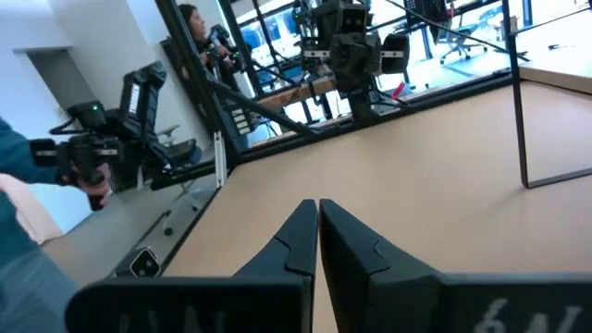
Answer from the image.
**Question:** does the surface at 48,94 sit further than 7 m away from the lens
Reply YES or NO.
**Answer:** NO.

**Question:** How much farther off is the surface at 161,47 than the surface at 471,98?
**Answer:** Approximately 3.25 m.

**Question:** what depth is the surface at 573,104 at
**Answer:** Approximately 0.49 m.

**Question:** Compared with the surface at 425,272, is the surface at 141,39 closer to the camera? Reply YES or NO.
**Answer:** NO.

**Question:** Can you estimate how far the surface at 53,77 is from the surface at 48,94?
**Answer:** Approximately 0.23 m.

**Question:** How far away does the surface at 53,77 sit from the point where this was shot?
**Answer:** Approximately 3.74 m.

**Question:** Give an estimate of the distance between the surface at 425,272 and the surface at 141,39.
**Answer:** Approximately 4.44 m.

